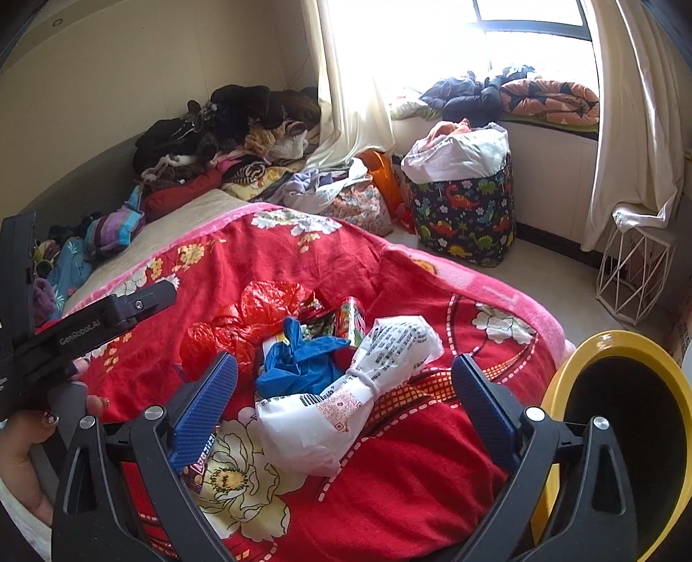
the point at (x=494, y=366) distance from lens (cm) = 22.4
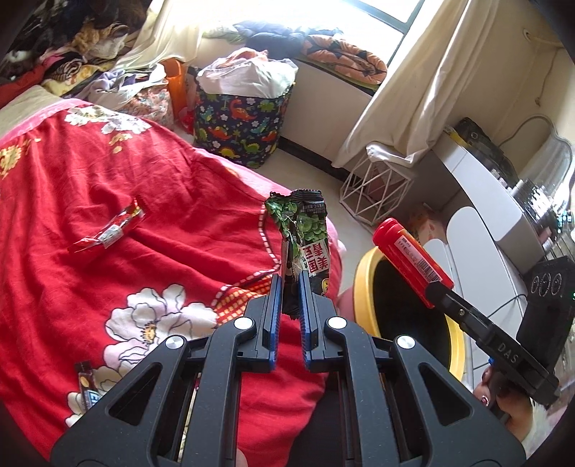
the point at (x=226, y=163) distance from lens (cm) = 36.3
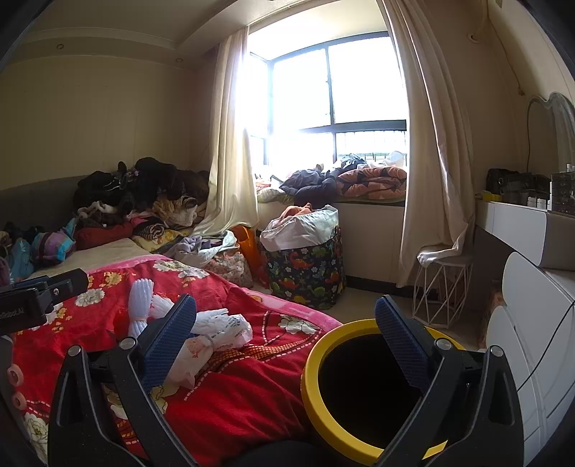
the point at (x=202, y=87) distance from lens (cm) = 223.4
